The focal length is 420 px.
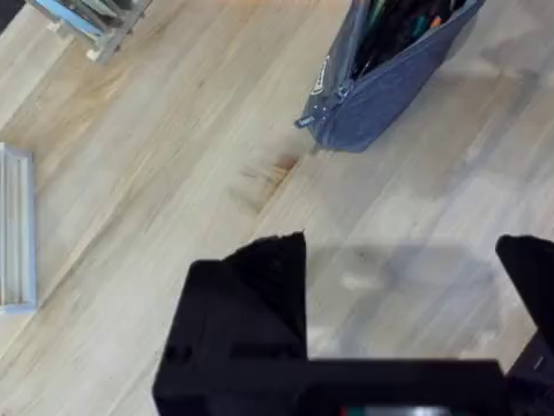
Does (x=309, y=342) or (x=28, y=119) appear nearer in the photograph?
(x=309, y=342)

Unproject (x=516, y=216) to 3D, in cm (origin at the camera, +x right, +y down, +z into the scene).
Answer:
(23.7, 0.8, 40.0)

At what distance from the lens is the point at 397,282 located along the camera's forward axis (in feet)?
1.354

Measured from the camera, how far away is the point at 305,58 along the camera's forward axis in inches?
18.44

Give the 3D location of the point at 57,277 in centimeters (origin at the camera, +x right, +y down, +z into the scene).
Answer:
(-24.4, 7.8, 48.7)

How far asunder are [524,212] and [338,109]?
21.3 centimetres

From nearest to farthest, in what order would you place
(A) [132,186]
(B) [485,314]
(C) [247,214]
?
(B) [485,314] < (C) [247,214] < (A) [132,186]

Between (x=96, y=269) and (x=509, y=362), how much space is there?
0.436 m

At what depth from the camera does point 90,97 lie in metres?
0.514

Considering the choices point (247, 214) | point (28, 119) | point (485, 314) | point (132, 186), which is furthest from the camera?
point (28, 119)

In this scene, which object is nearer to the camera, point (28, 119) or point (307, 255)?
point (307, 255)

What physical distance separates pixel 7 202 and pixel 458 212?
48.8 centimetres

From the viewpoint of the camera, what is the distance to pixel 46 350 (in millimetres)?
476

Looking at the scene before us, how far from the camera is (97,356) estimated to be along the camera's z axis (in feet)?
1.520

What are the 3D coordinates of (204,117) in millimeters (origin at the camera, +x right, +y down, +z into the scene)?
(-80, -102, 481)

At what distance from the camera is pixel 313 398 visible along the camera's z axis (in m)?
0.105

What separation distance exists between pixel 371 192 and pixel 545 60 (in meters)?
0.225

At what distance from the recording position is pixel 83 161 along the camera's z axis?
0.503 meters

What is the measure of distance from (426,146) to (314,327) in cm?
21.9

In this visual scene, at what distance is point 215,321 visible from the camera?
0.135 meters

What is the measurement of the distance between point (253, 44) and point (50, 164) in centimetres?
27.4

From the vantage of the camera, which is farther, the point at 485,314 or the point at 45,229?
the point at 45,229

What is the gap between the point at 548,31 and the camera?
1.378 ft
